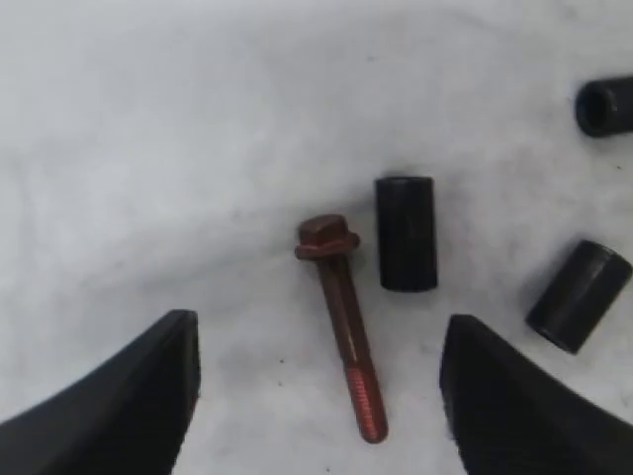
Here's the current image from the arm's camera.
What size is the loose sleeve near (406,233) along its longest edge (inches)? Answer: 1.4 inches.
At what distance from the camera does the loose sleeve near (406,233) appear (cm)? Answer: 14.5 centimetres.
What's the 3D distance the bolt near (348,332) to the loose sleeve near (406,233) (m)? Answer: 0.035 metres.
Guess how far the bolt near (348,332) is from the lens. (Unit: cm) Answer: 15.0 centimetres.
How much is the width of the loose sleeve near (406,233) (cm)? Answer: 1.7 centimetres.
